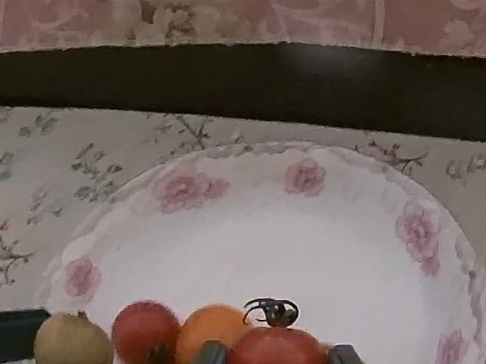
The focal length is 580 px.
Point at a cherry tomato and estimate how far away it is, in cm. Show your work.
Position in the image: (215, 323)
Opposite edges: (175, 353), (240, 311)
Apparent span = √((240 - 175)² + (353 - 311)²) = 77 px
Physical span ≈ 2.9 cm
Distance from the camera = focal length · physical span / apparent span = 580 · 2.9 / 77 = 21.8 cm
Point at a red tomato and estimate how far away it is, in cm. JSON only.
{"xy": [146, 327], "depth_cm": 21.8}
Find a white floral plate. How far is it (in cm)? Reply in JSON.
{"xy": [328, 228], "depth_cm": 26.4}
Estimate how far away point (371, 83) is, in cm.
30.1
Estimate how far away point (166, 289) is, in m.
0.256
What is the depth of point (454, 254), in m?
0.222
